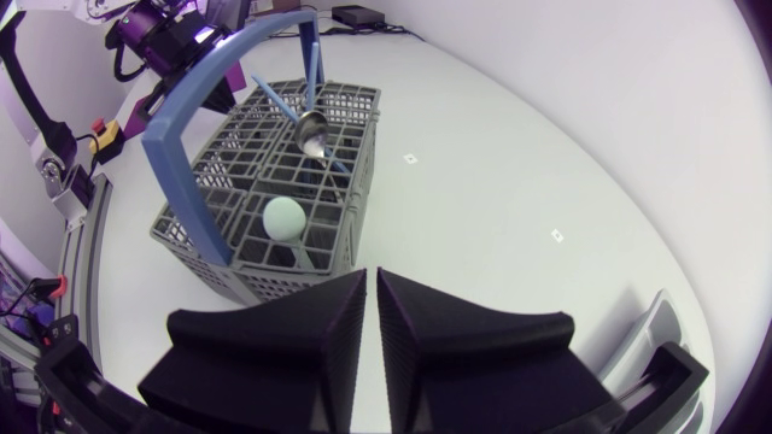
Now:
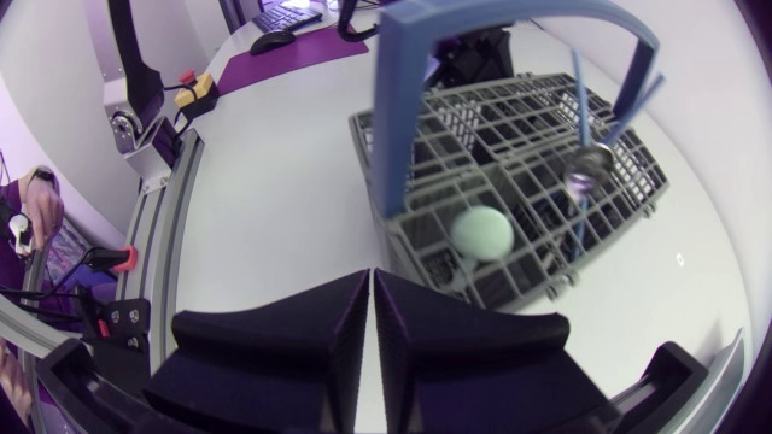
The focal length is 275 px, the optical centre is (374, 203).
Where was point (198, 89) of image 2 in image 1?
[105, 137]
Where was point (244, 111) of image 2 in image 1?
[142, 154]
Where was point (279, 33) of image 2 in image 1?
hidden
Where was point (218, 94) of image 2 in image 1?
[124, 139]
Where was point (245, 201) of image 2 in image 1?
[140, 232]
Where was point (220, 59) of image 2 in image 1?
[129, 103]
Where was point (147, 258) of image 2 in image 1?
[74, 284]
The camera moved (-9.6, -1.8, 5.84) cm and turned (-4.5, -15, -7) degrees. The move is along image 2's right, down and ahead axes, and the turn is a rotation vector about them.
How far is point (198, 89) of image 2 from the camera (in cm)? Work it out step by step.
Same point in image 1: (105, 137)
Lens distortion: too large to triangulate
Depth ≈ 40.6 cm
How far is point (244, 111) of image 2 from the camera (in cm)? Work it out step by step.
Same point in image 1: (142, 154)
Lens distortion: too large to triangulate
Depth ≈ 42.2 cm
